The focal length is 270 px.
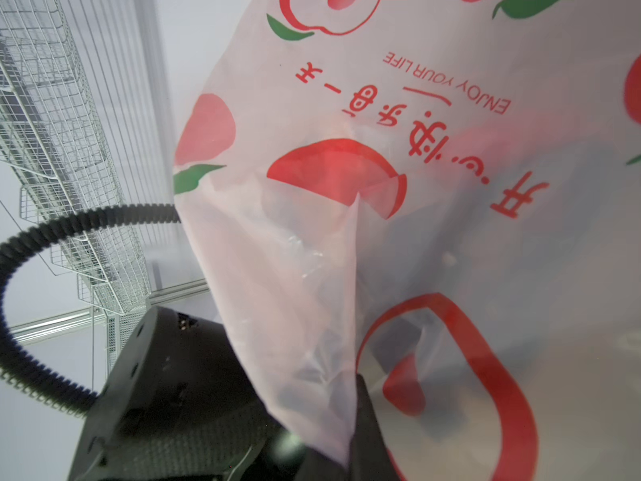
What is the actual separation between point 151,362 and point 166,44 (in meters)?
0.535

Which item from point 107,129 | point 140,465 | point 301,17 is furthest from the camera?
point 107,129

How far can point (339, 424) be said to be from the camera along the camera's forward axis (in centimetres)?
7.0

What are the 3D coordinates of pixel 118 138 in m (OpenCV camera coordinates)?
(-0.377, -0.180, 0.545)

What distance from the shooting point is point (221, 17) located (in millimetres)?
462

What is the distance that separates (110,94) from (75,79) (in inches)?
6.51

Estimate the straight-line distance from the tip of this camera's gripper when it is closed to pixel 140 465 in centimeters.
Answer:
7.2

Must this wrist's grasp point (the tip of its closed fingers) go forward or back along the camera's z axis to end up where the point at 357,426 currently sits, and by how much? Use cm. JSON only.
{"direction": "back", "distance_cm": 2.6}

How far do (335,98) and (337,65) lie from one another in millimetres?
19

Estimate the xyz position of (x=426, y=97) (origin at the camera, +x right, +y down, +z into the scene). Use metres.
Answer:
(0.049, -0.061, 0.117)

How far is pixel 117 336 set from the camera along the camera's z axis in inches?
25.44

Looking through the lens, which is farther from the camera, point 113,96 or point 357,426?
point 113,96

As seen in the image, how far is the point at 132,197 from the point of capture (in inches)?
25.15

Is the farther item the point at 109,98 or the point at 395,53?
the point at 109,98

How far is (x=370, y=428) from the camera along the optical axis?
6.8 centimetres

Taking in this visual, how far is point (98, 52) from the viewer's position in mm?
450

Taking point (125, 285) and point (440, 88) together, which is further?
point (125, 285)

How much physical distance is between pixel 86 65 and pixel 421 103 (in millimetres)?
569

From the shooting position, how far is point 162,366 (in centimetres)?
10.9

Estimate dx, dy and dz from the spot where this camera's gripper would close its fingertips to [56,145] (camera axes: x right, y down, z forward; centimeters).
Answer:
(-33.1, -15.8, 26.8)

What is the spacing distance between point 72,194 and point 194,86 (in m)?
0.264

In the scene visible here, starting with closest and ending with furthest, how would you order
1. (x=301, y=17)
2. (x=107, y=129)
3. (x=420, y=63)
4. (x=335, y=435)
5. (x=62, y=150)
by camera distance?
(x=335, y=435) < (x=420, y=63) < (x=301, y=17) < (x=62, y=150) < (x=107, y=129)

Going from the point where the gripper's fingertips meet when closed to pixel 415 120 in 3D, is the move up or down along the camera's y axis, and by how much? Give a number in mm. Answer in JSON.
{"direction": "up", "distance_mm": 99}

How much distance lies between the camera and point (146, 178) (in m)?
0.619

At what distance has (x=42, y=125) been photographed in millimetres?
341

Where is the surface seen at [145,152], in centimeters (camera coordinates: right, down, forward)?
(-35.2, -16.7, 58.1)
